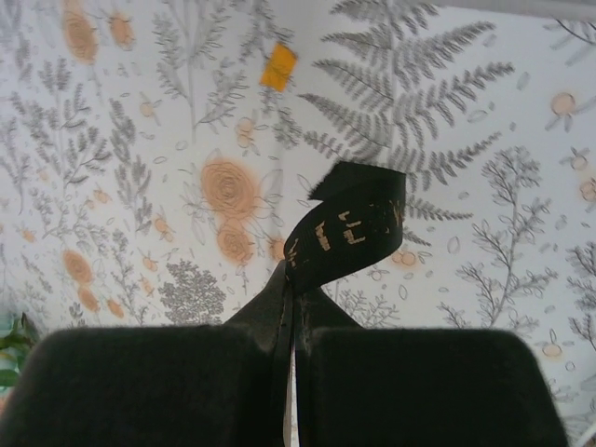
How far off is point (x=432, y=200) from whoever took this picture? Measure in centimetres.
Roughly 19.6 centimetres from the viewpoint.
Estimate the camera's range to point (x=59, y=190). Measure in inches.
Somewhere near 12.7 inches.
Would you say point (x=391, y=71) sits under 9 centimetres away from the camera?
No.
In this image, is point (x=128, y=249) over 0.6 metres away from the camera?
No.
